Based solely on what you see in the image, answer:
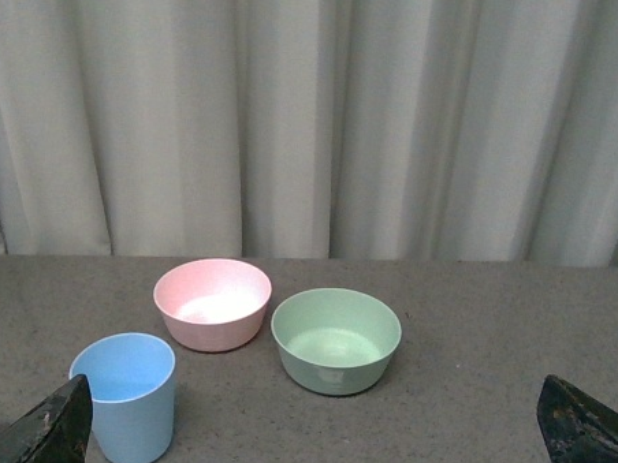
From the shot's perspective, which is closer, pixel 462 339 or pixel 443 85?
pixel 462 339

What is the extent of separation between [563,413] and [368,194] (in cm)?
61.5

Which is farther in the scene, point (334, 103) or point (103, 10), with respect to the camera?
point (334, 103)

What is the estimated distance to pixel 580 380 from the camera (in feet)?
1.700

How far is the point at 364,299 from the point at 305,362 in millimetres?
113

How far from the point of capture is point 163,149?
2.043 ft

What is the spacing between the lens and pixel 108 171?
647 mm

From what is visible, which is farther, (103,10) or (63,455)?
(103,10)

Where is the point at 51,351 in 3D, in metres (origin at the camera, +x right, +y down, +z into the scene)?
(-0.259, 0.121, 0.518)

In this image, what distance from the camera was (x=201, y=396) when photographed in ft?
1.551

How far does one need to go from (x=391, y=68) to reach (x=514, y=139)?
0.553 ft

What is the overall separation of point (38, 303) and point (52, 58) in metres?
0.268

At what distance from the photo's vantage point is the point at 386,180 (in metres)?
0.684

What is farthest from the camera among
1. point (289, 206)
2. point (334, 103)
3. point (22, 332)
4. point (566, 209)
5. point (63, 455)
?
point (566, 209)

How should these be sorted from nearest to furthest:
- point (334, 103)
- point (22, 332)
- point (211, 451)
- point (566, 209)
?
point (211, 451) < point (22, 332) < point (334, 103) < point (566, 209)

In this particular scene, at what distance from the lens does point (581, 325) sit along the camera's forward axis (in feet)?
1.958

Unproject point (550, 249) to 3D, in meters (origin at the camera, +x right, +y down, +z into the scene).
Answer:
(0.322, 0.025, 0.761)

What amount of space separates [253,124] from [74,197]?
23.4 centimetres

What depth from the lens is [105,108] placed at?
61.0 centimetres

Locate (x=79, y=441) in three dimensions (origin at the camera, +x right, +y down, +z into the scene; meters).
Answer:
(-0.039, 0.036, 0.088)

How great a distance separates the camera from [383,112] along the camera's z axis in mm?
651

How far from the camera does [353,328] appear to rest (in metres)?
0.549

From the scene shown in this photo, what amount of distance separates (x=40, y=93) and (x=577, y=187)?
0.646 m
